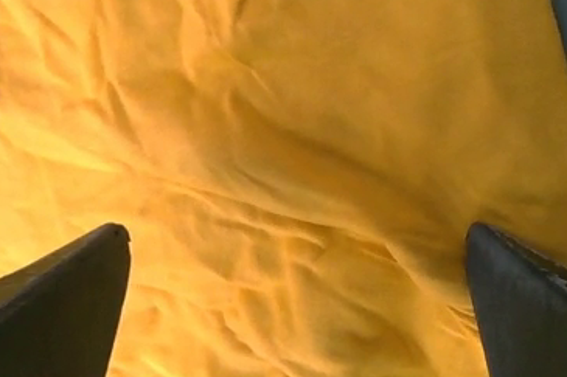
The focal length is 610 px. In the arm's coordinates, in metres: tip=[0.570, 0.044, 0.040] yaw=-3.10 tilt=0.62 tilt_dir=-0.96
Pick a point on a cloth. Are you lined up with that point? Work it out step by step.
Cloth: pixel (241, 22)
Going straight down, the gripper lands at: (313, 218)
Gap right in the picture ≈ -0.019 m
Gap up in the picture ≈ 0.050 m
Picture right, in the arm's axes = (cos(yaw), sin(yaw)) = (cos(-3.10), sin(-3.10)) = (-0.999, -0.042)
Picture up, in the arm's axes = (-sin(yaw), cos(yaw)) = (0.042, -0.999)
Move = gap right × picture right + gap up × picture up = -0.019 × (-0.999, -0.042) + 0.050 × (0.042, -0.999) = (0.021, -0.049) m
Target = tip + move = (0.570, 0.044) + (0.021, -0.049) = (0.591, -0.005) m
Distance to move = √(0.021² + (-0.049)²) = 0.053 m
Lined up (within 0.02 m)? 0.053 ≥ 0.02, so no
